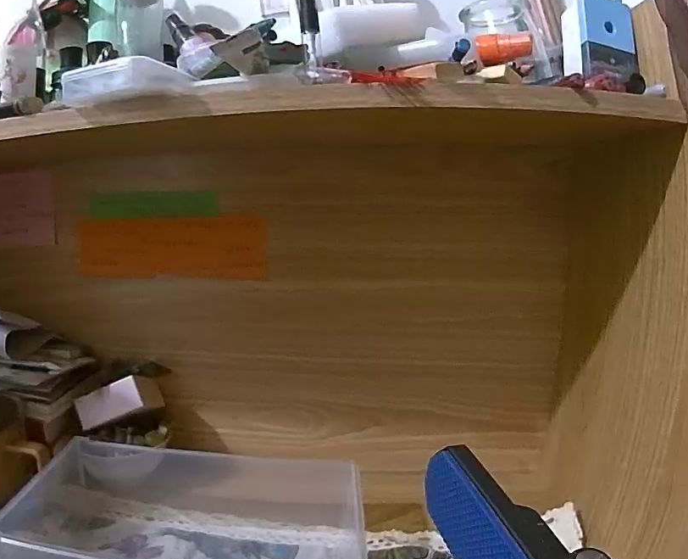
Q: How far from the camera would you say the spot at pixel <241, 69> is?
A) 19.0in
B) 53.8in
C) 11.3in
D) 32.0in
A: C
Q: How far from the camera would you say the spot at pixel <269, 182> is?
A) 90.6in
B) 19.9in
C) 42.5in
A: B
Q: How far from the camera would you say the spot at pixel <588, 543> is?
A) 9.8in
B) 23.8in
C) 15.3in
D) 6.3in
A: C
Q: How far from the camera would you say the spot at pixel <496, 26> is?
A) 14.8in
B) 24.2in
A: A
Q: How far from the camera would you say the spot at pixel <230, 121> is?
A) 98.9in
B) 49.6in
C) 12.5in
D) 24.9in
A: C
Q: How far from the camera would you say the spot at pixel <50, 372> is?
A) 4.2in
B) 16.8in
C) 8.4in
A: B
